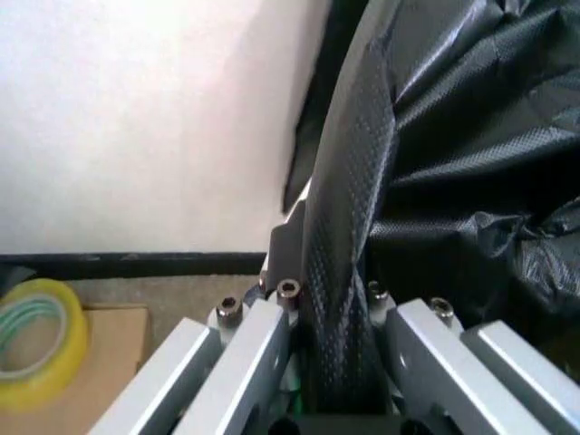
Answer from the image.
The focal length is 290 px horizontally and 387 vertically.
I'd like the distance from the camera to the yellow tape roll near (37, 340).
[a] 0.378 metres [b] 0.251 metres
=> [a]
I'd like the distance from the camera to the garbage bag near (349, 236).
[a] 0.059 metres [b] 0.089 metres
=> [b]
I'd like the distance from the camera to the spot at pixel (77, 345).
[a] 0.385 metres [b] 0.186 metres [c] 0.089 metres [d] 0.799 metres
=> [a]
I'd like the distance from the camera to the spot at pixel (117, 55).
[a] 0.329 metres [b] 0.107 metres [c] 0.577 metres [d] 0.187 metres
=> [a]
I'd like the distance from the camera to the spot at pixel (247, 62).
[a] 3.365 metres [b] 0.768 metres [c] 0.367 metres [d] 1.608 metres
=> [c]
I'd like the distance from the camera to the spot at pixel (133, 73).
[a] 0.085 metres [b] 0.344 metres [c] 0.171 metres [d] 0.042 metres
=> [b]
